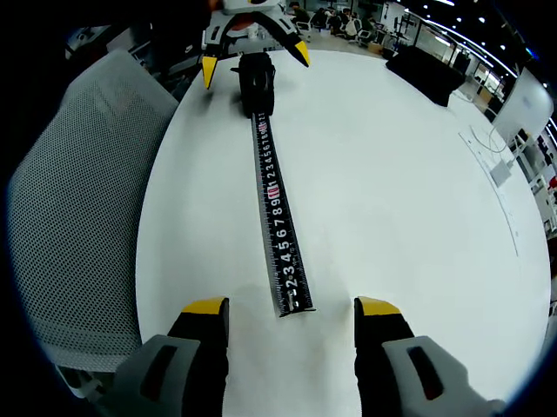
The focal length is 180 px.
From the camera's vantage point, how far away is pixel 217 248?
0.15 meters

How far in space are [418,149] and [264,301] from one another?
27.6 centimetres

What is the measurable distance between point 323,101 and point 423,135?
7.03 inches

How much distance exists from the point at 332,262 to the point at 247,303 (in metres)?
0.08

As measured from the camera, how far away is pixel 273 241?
0.14 m

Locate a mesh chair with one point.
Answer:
[83,191]

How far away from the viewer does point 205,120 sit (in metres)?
0.24

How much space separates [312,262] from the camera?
14.7 centimetres

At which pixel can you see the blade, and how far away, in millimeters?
(274, 203), 159 millimeters

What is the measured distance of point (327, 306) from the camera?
0.430 feet

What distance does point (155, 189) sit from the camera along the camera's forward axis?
0.604 feet

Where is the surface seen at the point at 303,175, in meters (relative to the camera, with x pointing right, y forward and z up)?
(0.018, 0.185, 0.039)

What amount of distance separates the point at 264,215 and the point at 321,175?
7.4 cm

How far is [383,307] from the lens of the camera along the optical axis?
8.1 cm

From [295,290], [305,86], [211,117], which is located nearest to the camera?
[295,290]

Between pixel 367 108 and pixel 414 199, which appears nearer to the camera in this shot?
pixel 414 199

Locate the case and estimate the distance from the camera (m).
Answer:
(258, 82), 0.187 m

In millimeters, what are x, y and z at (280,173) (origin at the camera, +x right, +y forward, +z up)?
(-5, 172, 38)

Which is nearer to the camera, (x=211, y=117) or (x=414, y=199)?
(x=414, y=199)

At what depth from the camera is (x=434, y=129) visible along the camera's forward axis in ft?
0.79
